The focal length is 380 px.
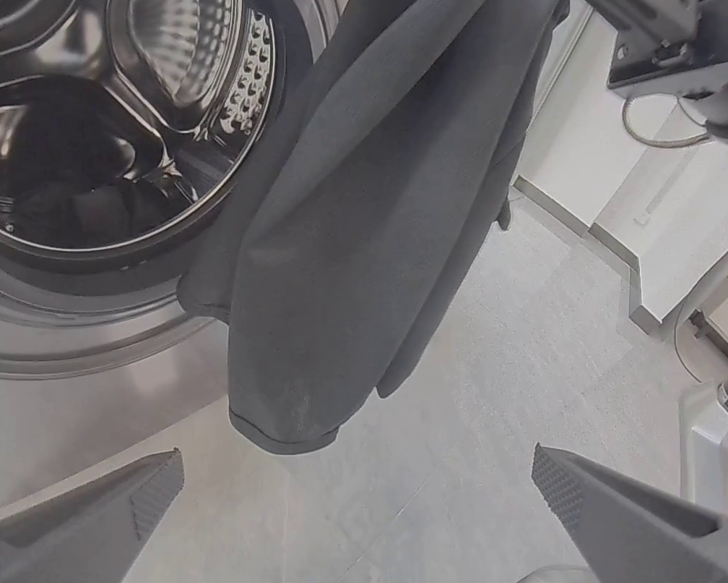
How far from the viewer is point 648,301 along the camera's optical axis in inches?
61.77

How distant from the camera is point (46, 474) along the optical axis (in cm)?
35.3

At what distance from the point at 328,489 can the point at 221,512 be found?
0.555 ft

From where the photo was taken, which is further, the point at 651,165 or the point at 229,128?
the point at 651,165

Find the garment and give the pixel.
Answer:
(380,162)

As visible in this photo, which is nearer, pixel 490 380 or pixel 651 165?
pixel 490 380

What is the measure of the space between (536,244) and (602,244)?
1.013 metres

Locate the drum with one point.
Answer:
(107, 101)

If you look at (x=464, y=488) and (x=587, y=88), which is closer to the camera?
(x=464, y=488)

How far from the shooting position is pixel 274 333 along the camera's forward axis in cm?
13.8

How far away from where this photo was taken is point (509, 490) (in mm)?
672

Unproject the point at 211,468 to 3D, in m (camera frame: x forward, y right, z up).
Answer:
(0.505, -0.222, -0.265)

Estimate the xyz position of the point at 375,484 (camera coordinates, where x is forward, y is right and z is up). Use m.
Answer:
(0.589, 0.020, -0.322)

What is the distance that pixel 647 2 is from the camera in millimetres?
100

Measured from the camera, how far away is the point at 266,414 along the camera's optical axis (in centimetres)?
15.3

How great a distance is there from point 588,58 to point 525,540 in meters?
2.352

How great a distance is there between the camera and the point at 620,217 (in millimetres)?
2218

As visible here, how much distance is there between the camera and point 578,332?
127.6cm

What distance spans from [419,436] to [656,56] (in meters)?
0.689
